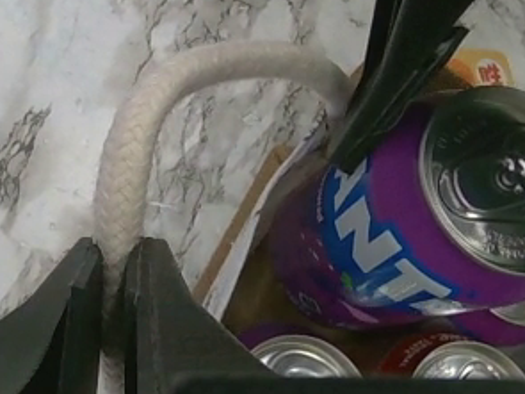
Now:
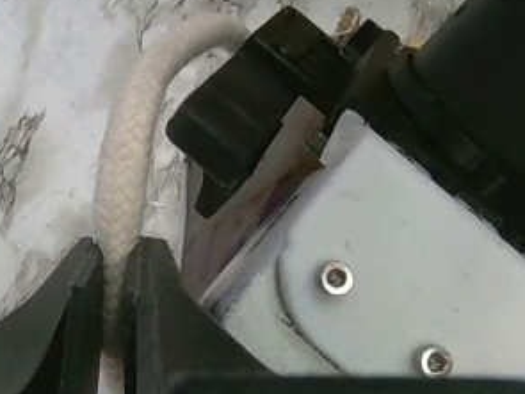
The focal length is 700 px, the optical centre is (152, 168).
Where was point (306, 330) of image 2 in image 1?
moved
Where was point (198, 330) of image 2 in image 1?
on the gripper
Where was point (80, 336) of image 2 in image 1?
on the gripper
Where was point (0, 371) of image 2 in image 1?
on the gripper
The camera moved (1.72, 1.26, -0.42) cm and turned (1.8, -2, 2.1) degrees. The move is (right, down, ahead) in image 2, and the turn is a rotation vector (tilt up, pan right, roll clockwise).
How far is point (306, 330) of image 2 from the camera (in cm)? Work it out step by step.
Match in image 1: it moved, so can't triangulate
Estimated depth ≈ 11.1 cm
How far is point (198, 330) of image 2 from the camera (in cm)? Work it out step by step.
Match in image 1: it moves with the camera, so can't triangulate
Estimated depth ≈ 9.4 cm
